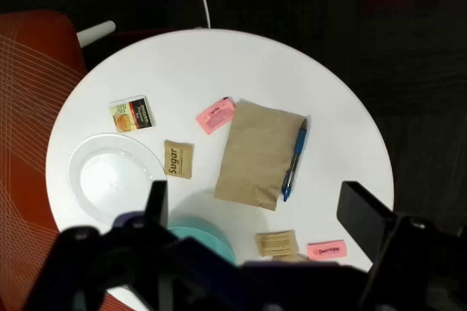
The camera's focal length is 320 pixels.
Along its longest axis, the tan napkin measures 16 centimetres.
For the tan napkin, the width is 10 centimetres.
